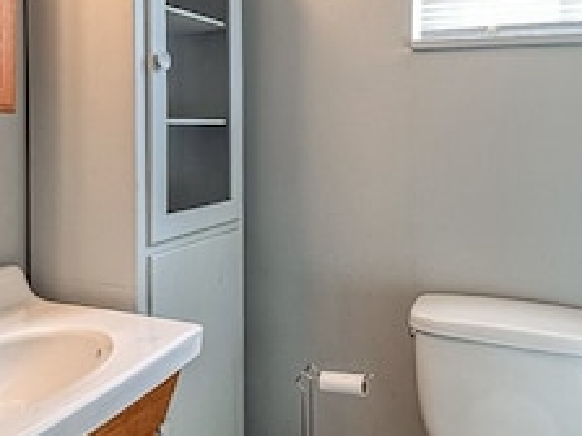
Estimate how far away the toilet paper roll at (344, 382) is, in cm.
164.4
